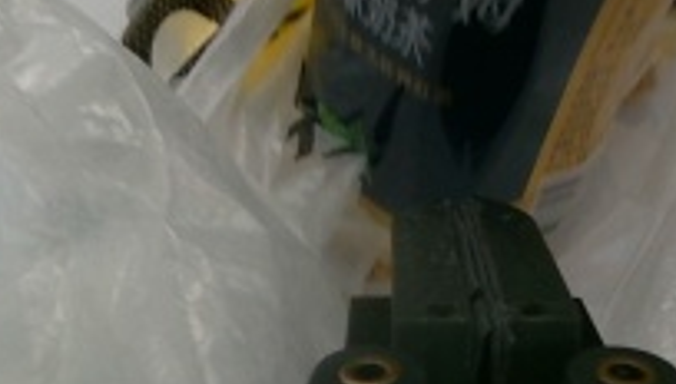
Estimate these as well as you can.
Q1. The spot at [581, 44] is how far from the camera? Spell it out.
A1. Eight centimetres

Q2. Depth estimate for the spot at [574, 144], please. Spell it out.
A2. Nine centimetres

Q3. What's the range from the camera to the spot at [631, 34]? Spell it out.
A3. Seven centimetres

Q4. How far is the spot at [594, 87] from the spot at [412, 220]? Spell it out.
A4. Three centimetres

